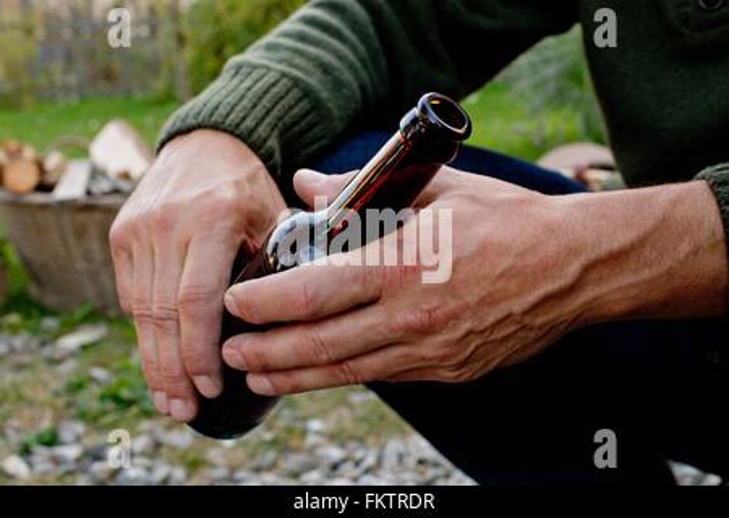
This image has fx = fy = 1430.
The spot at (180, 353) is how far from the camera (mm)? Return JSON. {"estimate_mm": 901}
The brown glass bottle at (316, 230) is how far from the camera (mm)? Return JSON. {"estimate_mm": 840}
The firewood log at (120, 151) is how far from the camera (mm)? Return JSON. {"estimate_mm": 2273}
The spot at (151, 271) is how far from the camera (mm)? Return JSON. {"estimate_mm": 920}
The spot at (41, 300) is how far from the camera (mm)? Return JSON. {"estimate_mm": 2168}
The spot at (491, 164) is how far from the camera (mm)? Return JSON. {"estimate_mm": 986}
